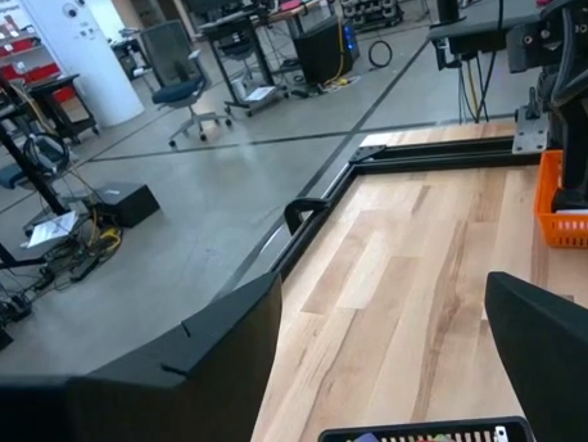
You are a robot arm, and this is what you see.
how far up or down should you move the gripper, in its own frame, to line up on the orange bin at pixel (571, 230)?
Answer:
Go 11.9 centimeters down.
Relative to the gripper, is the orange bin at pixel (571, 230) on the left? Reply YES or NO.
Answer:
NO
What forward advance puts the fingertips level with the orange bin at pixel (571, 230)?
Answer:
Something like 33.5 centimeters.
